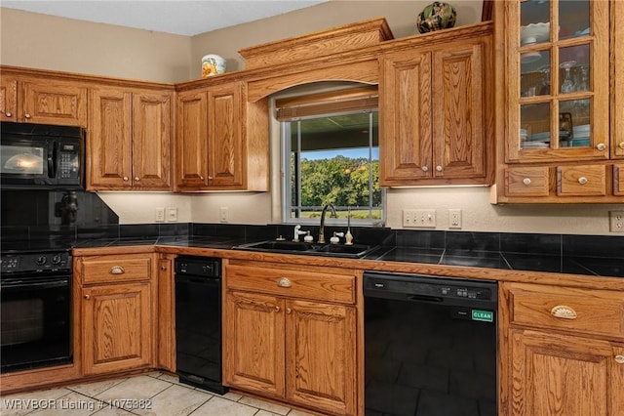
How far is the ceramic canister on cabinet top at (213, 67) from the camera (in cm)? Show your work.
Edge pixels: (201, 65), (226, 65)
Real size ≈ 20.3 cm
Size in the image = 226 - 201 = 25 px
Focal length ≈ 350 px
Distance = focal length · real size / size in the image = 350 · 20.3 / 25 = 284.2 cm
